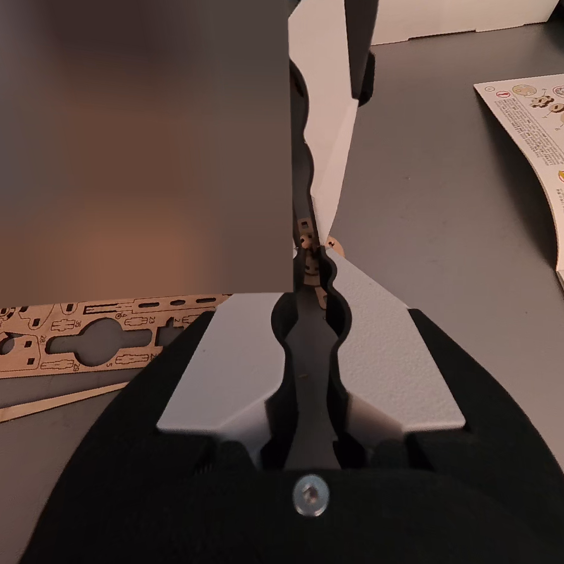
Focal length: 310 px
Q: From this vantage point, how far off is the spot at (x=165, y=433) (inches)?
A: 2.6 inches
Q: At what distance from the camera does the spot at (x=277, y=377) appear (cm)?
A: 7.5 centimeters
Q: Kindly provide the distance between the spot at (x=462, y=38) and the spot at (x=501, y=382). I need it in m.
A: 0.258 meters
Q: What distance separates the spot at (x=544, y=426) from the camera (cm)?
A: 12.6 centimeters
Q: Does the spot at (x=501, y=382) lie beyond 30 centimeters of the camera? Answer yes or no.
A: no
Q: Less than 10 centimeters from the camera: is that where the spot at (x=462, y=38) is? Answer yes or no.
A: no
